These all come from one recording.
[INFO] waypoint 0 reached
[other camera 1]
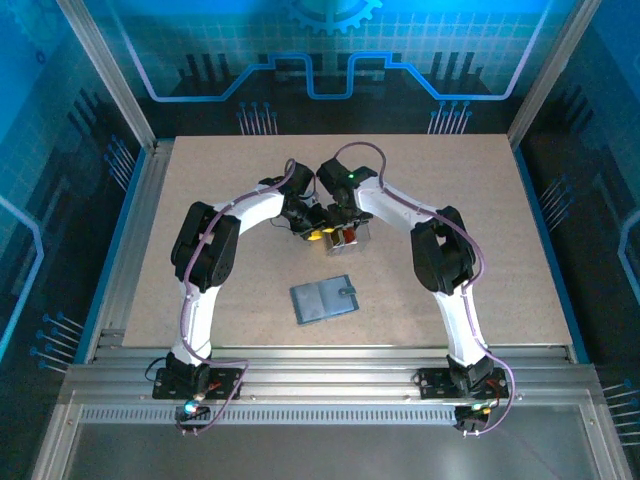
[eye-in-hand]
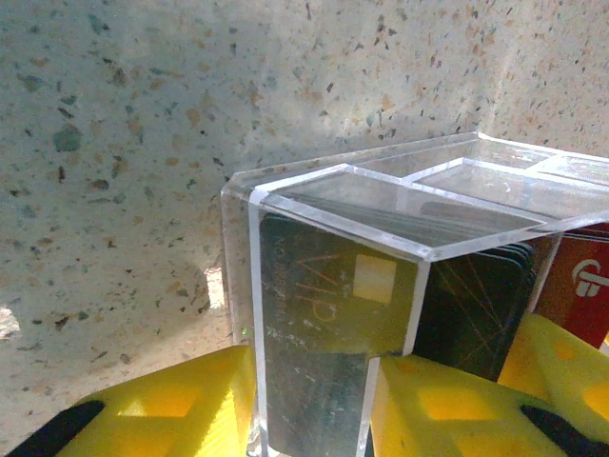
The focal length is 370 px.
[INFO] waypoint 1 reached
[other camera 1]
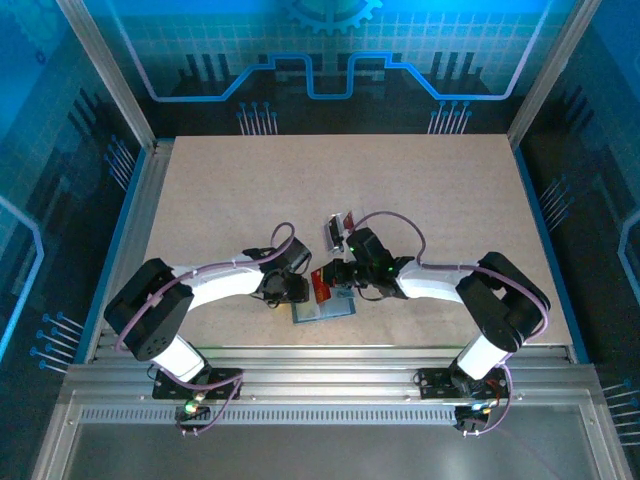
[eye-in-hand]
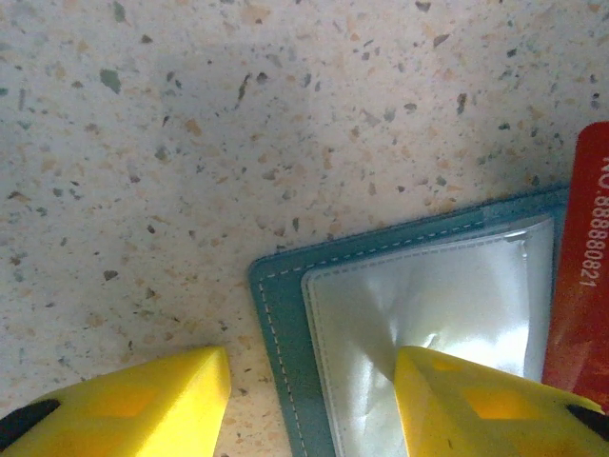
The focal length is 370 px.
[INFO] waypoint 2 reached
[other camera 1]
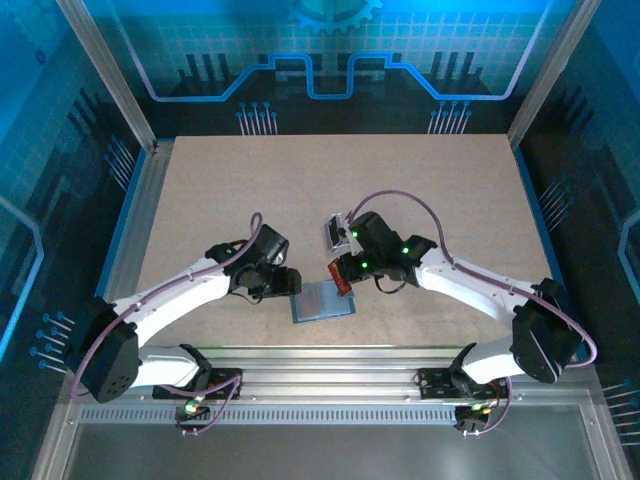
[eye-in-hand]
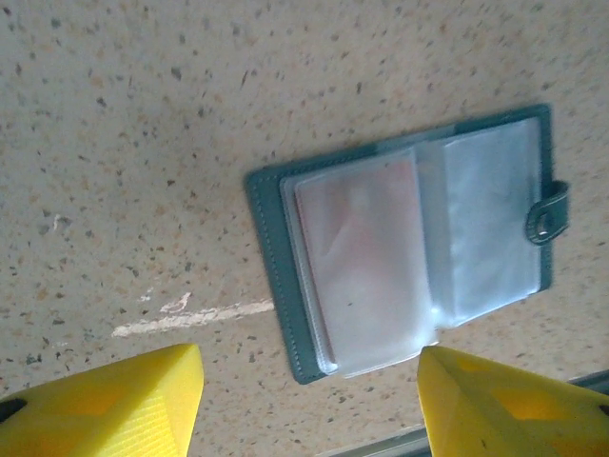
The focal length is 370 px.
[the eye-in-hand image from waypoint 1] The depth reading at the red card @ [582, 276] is 83 mm.
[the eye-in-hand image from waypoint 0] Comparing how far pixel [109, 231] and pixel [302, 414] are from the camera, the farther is pixel [302, 414].
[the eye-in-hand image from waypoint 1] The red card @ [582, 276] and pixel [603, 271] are 4 mm apart.
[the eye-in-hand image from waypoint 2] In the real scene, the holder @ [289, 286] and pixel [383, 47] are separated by 111 mm, point to point.
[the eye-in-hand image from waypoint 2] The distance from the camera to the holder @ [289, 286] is 168 mm.
